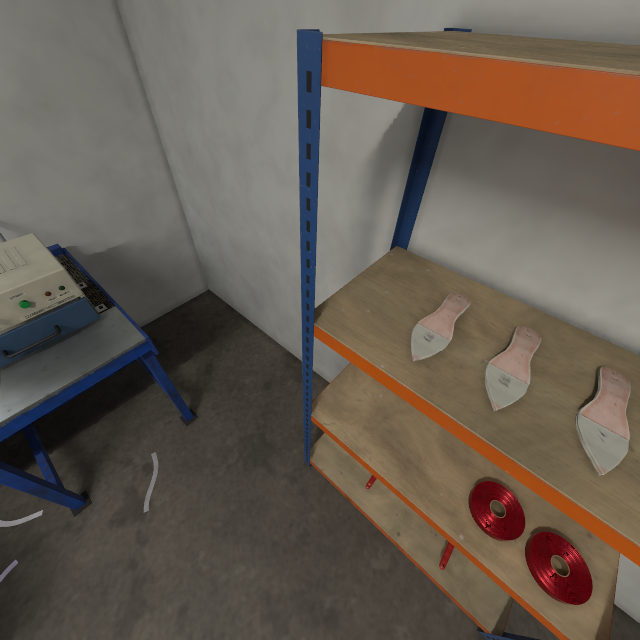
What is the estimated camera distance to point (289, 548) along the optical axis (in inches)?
47.07

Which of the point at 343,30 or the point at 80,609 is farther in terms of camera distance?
the point at 80,609

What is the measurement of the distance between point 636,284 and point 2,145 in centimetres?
201.5

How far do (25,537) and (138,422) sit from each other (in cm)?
54.8

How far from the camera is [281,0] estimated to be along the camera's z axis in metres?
0.73

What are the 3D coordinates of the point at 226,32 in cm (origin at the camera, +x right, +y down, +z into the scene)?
(-28.6, -87.9, 89.0)

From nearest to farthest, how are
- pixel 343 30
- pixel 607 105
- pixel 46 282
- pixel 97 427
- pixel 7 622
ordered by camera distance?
pixel 607 105
pixel 343 30
pixel 46 282
pixel 7 622
pixel 97 427

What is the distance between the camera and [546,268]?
66.2cm

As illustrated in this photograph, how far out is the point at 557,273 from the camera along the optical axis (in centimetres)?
65.3

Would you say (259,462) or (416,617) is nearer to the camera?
(416,617)

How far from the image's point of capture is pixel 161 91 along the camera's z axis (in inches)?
50.27

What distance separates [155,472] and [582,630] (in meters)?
1.54

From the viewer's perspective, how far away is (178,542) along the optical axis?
1.20 m

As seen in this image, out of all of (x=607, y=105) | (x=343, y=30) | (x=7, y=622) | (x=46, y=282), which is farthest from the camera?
(x=7, y=622)

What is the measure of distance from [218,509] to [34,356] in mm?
924

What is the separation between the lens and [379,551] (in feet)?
3.93

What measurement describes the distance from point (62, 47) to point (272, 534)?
2096mm

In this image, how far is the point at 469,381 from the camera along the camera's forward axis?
1.863 feet

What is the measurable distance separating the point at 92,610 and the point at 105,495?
1.271ft

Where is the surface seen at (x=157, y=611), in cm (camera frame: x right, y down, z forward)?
(-59.1, 106.1, 106.0)

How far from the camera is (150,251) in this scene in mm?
1760

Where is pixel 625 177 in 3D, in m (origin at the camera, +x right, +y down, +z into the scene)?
(0.532, -0.248, 0.507)

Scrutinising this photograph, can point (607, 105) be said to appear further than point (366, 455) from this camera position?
No
